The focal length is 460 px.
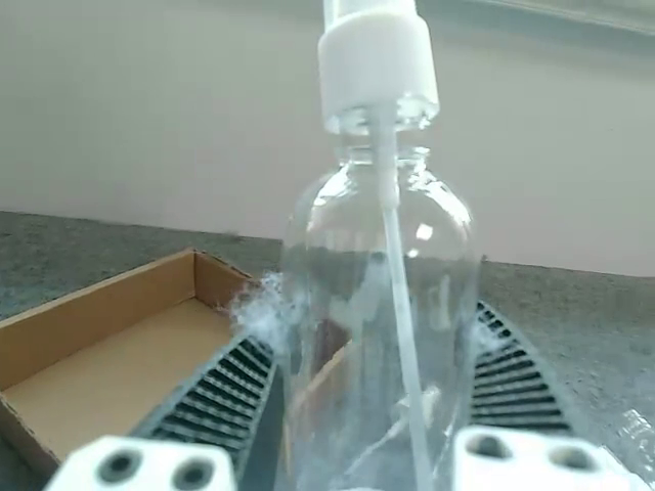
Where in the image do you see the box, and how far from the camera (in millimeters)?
(114, 358), 297 millimeters

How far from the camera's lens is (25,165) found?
42.7 cm

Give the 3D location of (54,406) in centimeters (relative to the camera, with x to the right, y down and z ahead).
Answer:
(-15.2, 9.1, 25.8)

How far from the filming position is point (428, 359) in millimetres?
102

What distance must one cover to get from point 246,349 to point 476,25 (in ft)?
1.238

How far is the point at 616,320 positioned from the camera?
427 mm

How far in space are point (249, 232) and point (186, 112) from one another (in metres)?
0.129

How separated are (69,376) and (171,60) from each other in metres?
0.263

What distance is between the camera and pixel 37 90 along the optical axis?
398 mm

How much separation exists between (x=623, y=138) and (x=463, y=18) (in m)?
0.201

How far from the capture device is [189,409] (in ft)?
0.308

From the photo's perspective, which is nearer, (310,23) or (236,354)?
(236,354)

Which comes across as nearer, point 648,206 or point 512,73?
point 512,73

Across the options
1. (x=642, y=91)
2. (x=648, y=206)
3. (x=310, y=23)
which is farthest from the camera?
(x=648, y=206)

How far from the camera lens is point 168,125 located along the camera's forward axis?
41.8 cm

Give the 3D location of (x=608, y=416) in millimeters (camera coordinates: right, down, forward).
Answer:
(191, 117, 314)

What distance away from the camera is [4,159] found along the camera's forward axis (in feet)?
1.387

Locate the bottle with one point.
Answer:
(379, 308)

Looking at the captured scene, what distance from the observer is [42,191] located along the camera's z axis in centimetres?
43.9
